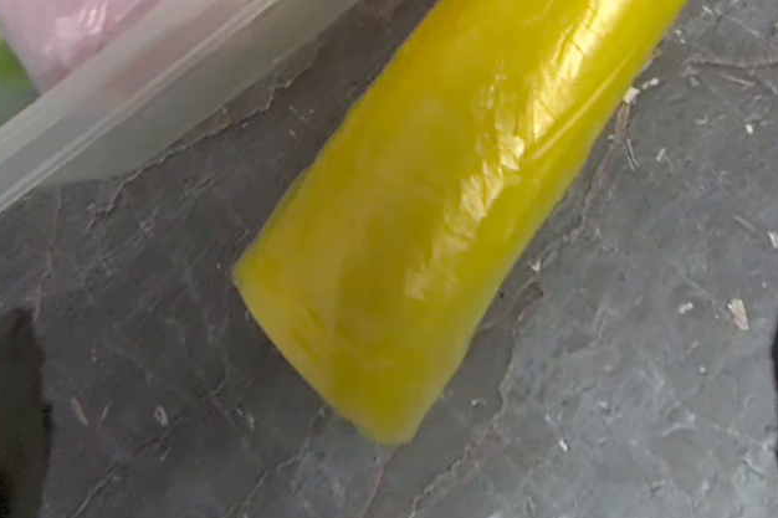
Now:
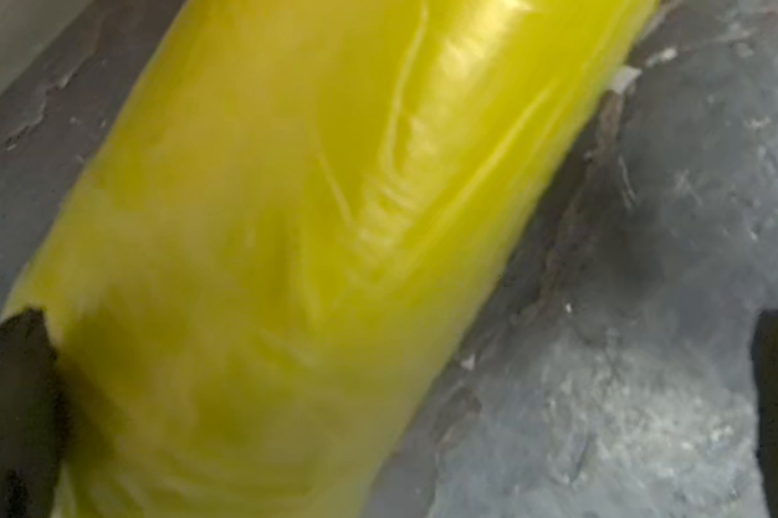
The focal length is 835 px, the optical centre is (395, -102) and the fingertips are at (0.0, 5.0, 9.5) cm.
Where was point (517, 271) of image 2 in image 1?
[569, 206]
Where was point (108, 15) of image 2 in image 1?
[325, 43]
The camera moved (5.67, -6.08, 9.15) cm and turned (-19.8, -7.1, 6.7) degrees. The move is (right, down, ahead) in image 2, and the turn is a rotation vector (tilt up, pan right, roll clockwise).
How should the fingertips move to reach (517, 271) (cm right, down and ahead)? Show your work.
Match in image 1: (569, 206)
Lens distortion: small
With the camera's turn undone = (569, 206) rotated by (19.8, 7.1, -6.7) degrees = (685, -117)
Parallax in y = -117 - 271 = -388 px
Pixels from centre = -117 - (-102) = -15 px
Depth = (focal length * move down - pixels from centre * move ahead) / parallax = (835 * (-6.08) - (-15) * 9.15) / (-388) = (-5076.8 - (-137.25)) / (-388) = -4939.55 / (-388) = 12.7 cm
Right of the camera ≈ 1.9 cm
Down from the camera ≈ 5.3 cm
Offset = (right, down, depth) - fingertips = (1.9, 5.3, 12.7) - (0.0, 5.0, 9.5) = (1.9, 0.3, 3.2) cm
If I closed now, would that point be between the fingertips? no
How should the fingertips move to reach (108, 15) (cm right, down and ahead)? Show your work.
Match in image 1: (325, 43)
Lens distortion: small
With the camera's turn undone = (325, 43) rotated by (19.8, 7.1, -6.7) degrees = (430, -247)
Parallax in x = 430 - 108 = 322 px
Pixels from centre = 430 - 395 = 35 px
Depth = (focal length * move right - pixels from centre * move ahead) / parallax = (835 * 5.67 - 35 * 9.15) / 322 = (4734.45 - 320.25) / 322 = 4414.2 / 322 = 13.7 cm
Right of the camera = (x - centre x) * depth / focal length = (108 - 395) * 13.7 / 835 = -4.7 cm
Down from the camera = (y - centre y) * depth / focal length = (15 - (-102)) * 13.7 / 835 = 1.9 cm
Offset = (right, down, depth) - fingertips = (-4.7, 1.9, 13.7) - (0.0, 5.0, 9.5) = (-4.7, -3.1, 4.2) cm
If I closed now, would that point be between the fingertips? no
